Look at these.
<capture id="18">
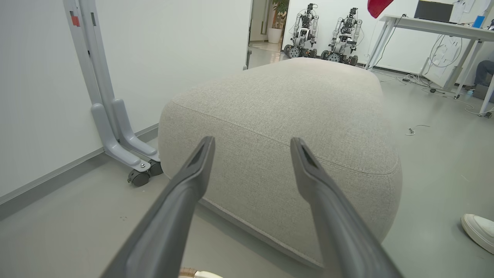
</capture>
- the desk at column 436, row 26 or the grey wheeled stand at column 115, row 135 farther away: The desk
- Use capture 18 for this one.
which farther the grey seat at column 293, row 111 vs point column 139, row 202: Point column 139, row 202
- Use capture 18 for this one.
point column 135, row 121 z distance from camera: 738mm
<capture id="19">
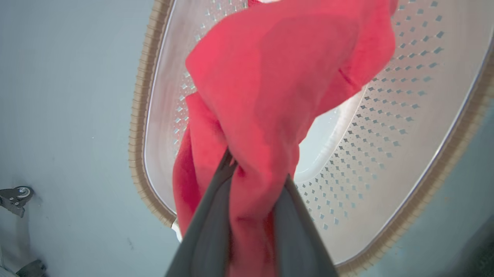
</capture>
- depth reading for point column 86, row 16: 324mm
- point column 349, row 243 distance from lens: 193mm
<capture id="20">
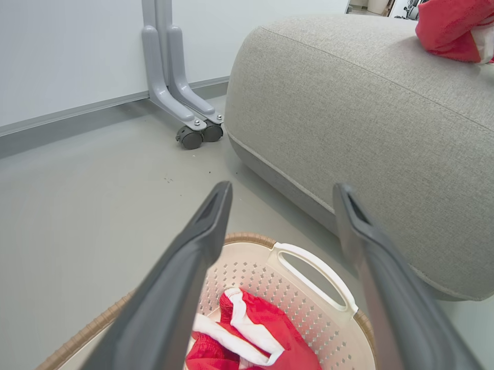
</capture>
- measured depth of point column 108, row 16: 530mm
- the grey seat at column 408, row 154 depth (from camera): 289mm
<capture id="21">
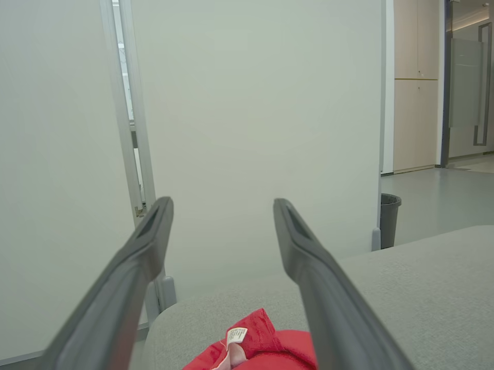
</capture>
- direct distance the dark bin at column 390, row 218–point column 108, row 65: 1375mm
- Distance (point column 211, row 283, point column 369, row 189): 790mm
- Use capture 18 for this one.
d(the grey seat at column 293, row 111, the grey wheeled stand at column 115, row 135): 639mm
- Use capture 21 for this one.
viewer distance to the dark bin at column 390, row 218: 1325mm
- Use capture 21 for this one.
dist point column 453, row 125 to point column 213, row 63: 4059mm
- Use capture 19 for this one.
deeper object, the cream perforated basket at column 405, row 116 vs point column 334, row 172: Point column 334, row 172
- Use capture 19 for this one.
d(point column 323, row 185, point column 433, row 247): 244mm
